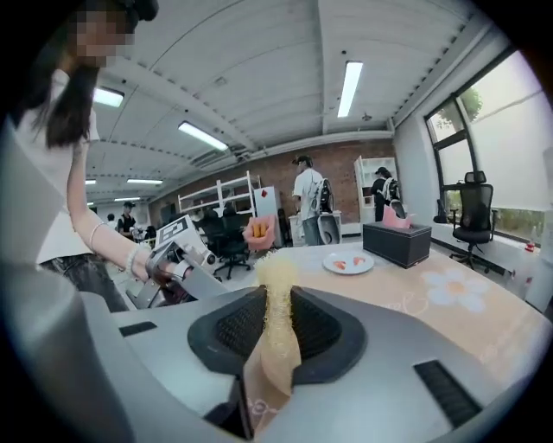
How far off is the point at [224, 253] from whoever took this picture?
1.99 m
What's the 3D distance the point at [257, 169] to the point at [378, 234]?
3.90 m
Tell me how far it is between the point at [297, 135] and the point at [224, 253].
3.46 m
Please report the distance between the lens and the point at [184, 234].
0.17 m
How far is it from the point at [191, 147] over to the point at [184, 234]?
3.91 m
